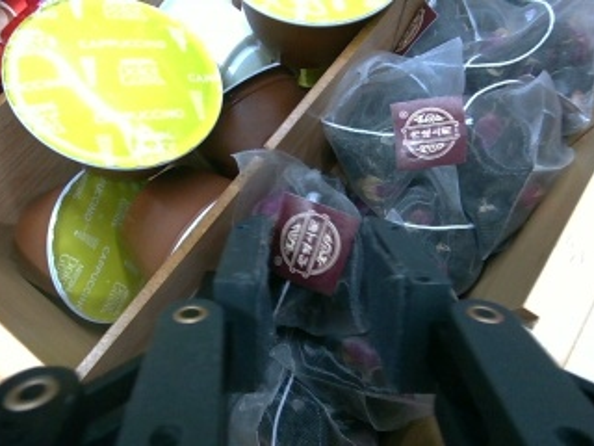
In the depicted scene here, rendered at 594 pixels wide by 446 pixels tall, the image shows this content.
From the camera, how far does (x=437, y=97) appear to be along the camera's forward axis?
0.120m

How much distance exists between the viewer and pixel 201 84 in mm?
111

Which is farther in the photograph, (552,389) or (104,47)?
(104,47)

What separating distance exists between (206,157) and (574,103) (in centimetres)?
11.5

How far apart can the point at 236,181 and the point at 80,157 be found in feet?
0.121

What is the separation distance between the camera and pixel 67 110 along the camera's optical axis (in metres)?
0.094

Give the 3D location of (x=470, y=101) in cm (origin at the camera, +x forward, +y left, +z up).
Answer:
(12.2, -5.2, 3.6)

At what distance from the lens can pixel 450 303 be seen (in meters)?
0.068

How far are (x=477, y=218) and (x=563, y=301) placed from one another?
0.117 feet

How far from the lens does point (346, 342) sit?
0.103 meters

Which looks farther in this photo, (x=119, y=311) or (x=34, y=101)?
(x=119, y=311)

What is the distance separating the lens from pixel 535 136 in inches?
4.26

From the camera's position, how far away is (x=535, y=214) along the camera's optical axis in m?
0.116

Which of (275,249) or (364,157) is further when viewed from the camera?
(364,157)

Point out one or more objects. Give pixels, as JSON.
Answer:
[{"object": "mesh tea bag", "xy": [314, 244]}]

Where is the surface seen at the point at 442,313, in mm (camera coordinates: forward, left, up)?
(68, -24, -15)

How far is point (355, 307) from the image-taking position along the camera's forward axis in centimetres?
9.1
